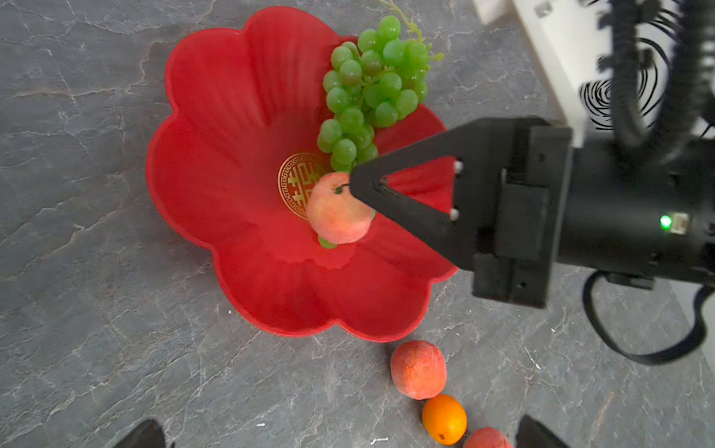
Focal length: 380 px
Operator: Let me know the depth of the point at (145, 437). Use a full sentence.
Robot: Seen from the camera, the point at (145, 437) lies at a depth of 8.4 centimetres.
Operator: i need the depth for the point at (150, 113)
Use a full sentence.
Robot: The point at (150, 113) lies at roughly 27.4 centimetres from the camera.
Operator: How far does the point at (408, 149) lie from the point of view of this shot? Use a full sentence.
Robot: In camera coordinates, the point at (408, 149) has a depth of 19.4 centimetres.
